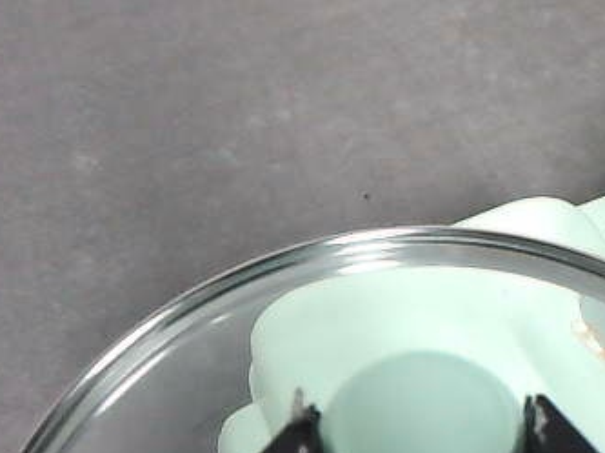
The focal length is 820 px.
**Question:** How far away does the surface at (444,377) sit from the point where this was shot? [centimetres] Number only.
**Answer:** 11.4

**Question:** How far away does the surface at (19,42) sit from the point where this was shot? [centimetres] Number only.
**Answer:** 56.1

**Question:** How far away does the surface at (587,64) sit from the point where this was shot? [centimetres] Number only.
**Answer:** 53.1

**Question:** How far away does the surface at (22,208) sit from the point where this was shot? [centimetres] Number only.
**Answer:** 48.8

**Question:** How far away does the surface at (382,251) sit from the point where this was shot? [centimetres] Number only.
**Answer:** 18.4

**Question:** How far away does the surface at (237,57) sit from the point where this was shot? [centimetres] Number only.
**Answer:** 54.7

